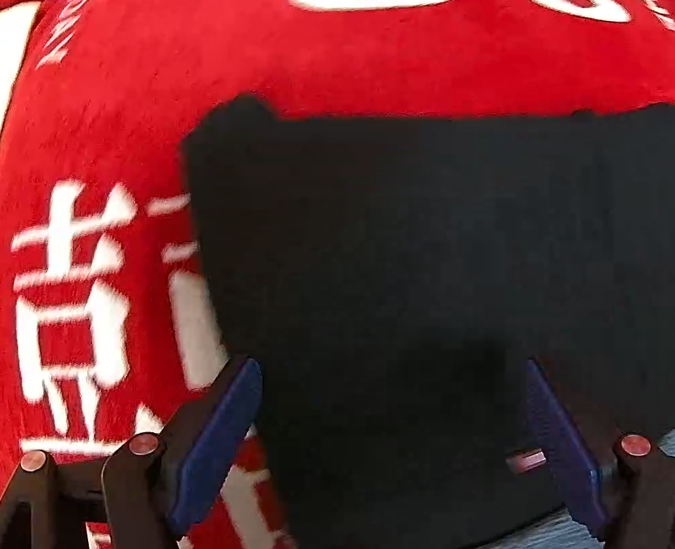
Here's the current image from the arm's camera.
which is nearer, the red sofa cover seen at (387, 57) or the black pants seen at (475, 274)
Looking at the red sofa cover seen at (387, 57) and the black pants seen at (475, 274), what sits nearer the lens is the black pants.
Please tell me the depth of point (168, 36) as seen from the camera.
The depth of point (168, 36) is 9.4 inches.
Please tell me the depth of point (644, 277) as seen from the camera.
From where the picture was taken, point (644, 277) is about 6.9 inches away.
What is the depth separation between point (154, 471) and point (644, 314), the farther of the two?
In this image, point (644, 314) is behind point (154, 471) by roughly 3.8 inches.
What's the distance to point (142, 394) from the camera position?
The camera is separated from point (142, 394) by 6.9 inches.
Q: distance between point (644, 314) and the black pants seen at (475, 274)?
The real-world distance between point (644, 314) and the black pants seen at (475, 274) is approximately 3.9 inches.
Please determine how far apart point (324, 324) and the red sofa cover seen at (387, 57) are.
The direct distance between point (324, 324) and the red sofa cover seen at (387, 57) works out to 6.7 inches.
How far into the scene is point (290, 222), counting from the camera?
Point (290, 222) lies at roughly 7.0 inches from the camera.
